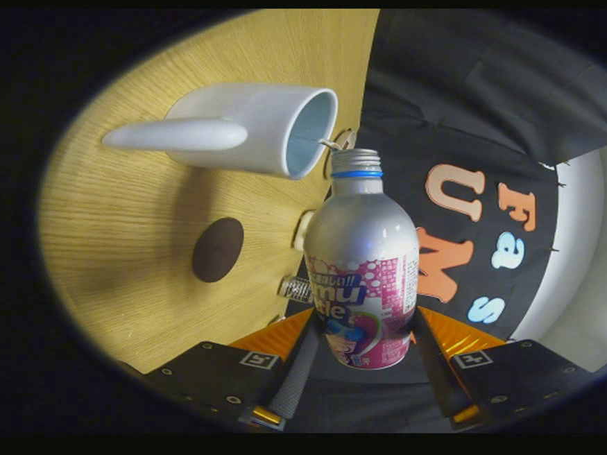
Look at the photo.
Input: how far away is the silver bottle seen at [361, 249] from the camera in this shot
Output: Roughly 9.8 centimetres.
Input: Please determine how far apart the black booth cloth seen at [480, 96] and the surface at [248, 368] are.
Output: Roughly 86.3 centimetres in a straight line.
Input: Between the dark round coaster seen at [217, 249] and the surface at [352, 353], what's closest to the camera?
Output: The nearer one is the surface at [352, 353].
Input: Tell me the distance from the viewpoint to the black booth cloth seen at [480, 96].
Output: 43.8 centimetres.
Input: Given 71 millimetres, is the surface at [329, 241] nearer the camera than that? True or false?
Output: False
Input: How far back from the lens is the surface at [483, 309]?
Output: 68.8 centimetres.
